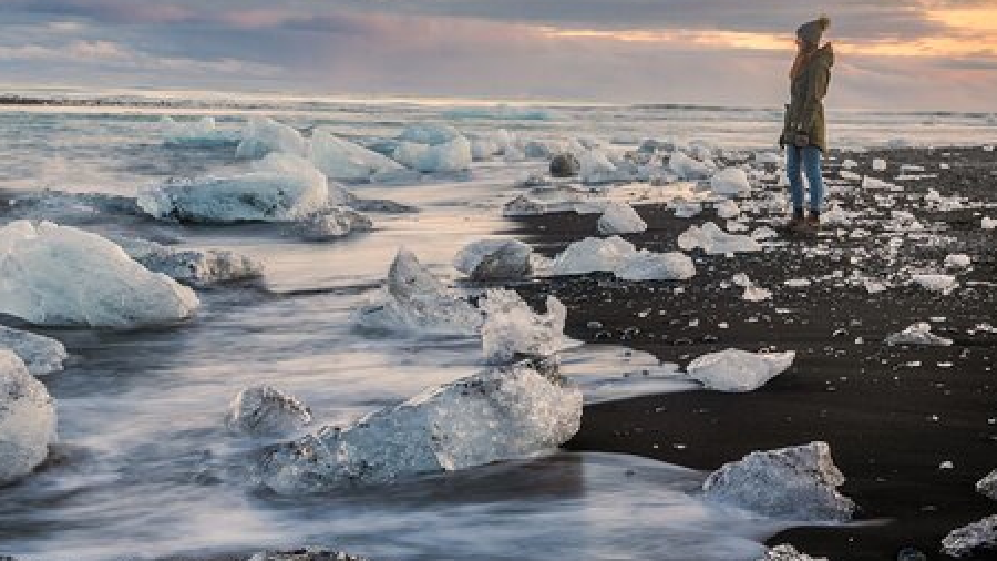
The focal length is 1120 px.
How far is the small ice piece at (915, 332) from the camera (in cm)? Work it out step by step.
Edge pixels: (886, 338), (952, 341)
Real span ≈ 30.1 cm
Span in the image = sqrt((952 - 886)^2 + (341 - 338)^2) = 66 px
Distance = focal length * real span / span in the image = 1120 * 30.1 / 66 = 510.8 cm
